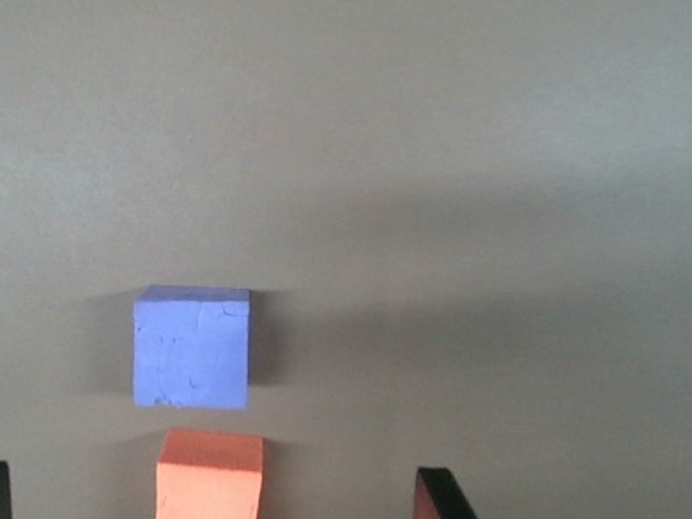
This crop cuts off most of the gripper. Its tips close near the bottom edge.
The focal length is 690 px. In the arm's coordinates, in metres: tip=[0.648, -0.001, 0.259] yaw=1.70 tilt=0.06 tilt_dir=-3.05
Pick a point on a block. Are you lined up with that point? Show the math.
Block: pixel (190, 328)
Going straight down, the gripper lands at: (238, 351)
Offset right in the picture ≈ -0.026 m
Offset up in the picture ≈ 0.012 m
Picture right, in the arm's axes = (cos(yaw), sin(yaw)) = (cos(1.70), sin(1.70)) = (-0.129, 0.992)
Picture up, in the arm's axes = (-sin(yaw), cos(yaw)) = (-0.992, -0.129)
Move = offset right × picture right + offset up × picture up = -0.026 × (-0.129, 0.992) + 0.012 × (-0.992, -0.129) = (-0.009, -0.027) m
Target = tip + move = (0.648, -0.001) + (-0.009, -0.027) = (0.639, -0.028) m
Length of the move = √((-0.009)² + (-0.027)²) = 0.028 m
Lined up (within 0.02 m)? 0.028 ≥ 0.02, so no
